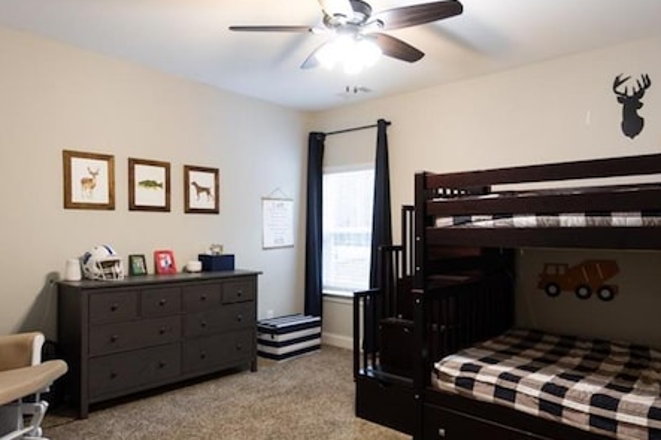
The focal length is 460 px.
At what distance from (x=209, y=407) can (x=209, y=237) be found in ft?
5.36

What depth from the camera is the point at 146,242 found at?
3848 millimetres

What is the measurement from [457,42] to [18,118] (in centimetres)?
299

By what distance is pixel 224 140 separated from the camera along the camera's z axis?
14.4 feet

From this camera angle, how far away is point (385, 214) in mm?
4310

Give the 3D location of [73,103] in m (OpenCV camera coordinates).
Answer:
(-1.85, -0.83, 3.47)

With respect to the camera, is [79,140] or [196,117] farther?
[196,117]

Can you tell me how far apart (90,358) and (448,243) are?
239cm

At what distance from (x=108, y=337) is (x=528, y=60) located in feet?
11.8

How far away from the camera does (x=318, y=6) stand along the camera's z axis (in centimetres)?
275

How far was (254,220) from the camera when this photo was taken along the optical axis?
463 centimetres

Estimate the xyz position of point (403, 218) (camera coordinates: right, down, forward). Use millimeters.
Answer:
(563, -6, 3475)

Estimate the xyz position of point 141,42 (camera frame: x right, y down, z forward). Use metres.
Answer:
(-1.31, -1.23, 3.34)

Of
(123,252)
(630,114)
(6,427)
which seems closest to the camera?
(6,427)

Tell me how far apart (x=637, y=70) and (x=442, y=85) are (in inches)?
58.9

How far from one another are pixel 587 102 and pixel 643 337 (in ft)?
5.56

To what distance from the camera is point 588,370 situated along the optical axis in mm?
2374

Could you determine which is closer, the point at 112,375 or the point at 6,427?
the point at 6,427

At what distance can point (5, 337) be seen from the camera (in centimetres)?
279

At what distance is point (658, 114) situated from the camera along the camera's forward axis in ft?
9.75

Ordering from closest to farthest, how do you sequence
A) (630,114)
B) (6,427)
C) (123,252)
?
(6,427) → (630,114) → (123,252)

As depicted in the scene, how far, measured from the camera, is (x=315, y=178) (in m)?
4.91

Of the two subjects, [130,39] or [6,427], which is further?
[130,39]
